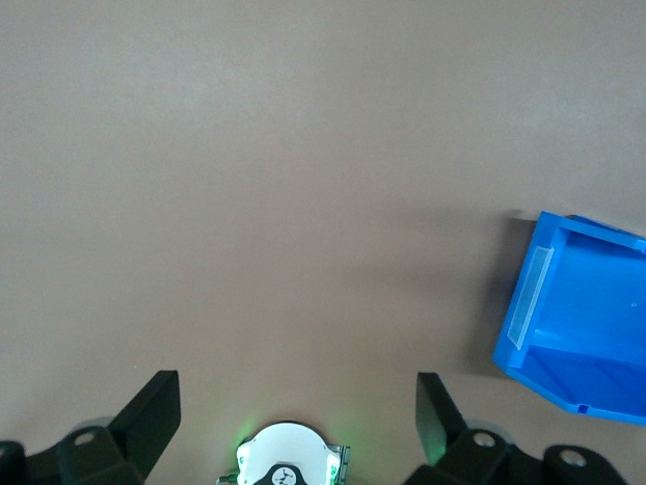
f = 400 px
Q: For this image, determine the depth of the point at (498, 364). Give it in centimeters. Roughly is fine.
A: 63 cm
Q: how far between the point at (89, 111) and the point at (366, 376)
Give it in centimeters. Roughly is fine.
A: 60 cm
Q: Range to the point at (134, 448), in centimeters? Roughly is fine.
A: 12 cm
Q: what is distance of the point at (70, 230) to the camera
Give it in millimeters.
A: 637 mm
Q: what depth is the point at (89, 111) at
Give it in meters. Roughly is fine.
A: 0.59 m
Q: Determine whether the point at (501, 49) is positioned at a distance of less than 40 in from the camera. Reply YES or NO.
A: YES
